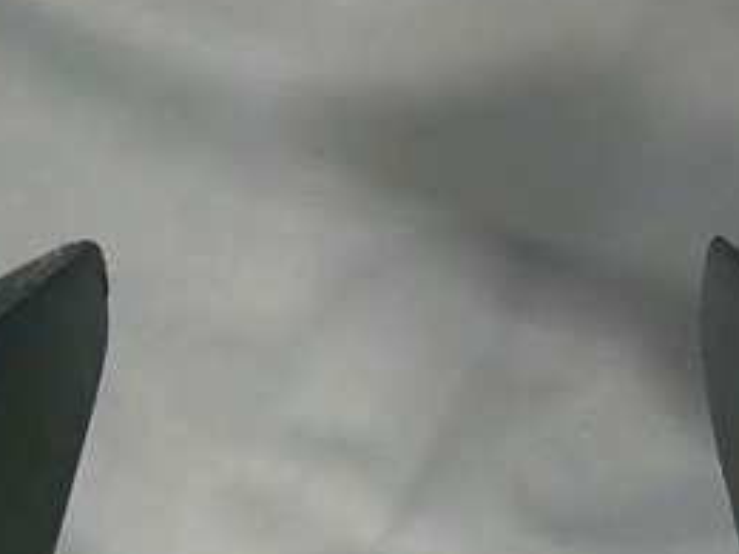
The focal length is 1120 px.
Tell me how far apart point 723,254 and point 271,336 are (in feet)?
0.306

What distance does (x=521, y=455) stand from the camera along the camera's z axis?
0.194 m

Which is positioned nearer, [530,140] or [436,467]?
[530,140]

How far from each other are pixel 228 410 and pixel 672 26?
0.382 feet

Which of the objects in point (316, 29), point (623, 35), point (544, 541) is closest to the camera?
point (623, 35)

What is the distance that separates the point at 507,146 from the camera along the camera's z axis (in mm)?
168

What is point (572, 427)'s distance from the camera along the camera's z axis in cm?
18.7

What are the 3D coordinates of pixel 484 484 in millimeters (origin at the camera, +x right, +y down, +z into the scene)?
(21, 36, 201)

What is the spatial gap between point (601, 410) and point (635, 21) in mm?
65

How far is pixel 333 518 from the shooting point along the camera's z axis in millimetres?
222

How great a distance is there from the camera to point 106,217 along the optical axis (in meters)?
0.213

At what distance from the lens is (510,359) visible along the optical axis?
18.6 cm

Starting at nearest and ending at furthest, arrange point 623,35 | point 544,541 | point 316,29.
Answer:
point 623,35 → point 316,29 → point 544,541

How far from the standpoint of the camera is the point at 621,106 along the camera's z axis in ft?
0.516

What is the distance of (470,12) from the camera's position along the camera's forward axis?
16.1 cm

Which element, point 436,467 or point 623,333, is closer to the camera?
point 623,333

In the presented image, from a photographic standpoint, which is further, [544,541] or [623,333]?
[544,541]

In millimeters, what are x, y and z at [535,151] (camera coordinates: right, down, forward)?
(25, -19, 167)

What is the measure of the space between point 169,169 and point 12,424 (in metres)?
0.085

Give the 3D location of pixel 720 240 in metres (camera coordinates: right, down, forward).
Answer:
(0.048, -0.005, 0.149)

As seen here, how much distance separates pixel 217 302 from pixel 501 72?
0.075 metres

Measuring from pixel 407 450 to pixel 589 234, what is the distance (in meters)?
0.058

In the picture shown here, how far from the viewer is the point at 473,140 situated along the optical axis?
17.0 centimetres
